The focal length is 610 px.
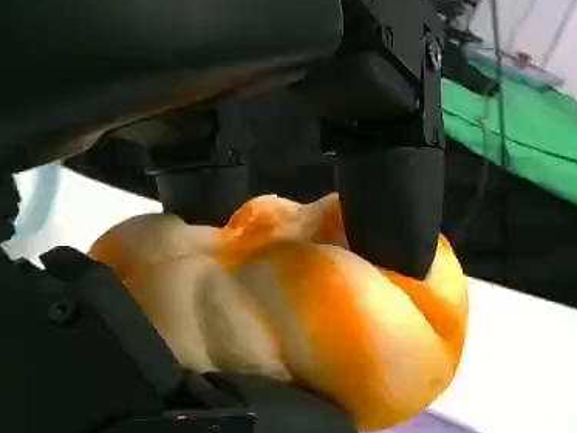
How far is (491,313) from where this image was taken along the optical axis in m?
0.507

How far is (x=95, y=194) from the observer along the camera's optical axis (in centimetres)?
47.9

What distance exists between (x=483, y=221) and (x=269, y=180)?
0.882ft

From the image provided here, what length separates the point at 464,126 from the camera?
0.725 m

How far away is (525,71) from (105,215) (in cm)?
120.4

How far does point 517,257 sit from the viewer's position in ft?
2.474

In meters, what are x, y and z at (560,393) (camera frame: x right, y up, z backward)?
(0.198, -0.130, -0.425)

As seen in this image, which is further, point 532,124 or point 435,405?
point 532,124

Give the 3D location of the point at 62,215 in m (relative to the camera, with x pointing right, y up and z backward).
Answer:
(-0.153, 0.001, -0.435)

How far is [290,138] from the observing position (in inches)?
28.23

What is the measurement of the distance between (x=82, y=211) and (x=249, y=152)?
0.295 metres

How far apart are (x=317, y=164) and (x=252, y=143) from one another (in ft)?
0.262

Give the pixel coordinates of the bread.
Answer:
(300, 310)

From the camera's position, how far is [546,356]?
466mm

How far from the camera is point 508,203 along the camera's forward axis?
73.3cm

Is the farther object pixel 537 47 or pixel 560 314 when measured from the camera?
pixel 537 47

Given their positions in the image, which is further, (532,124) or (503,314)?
(532,124)

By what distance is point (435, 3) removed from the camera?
1.095 metres
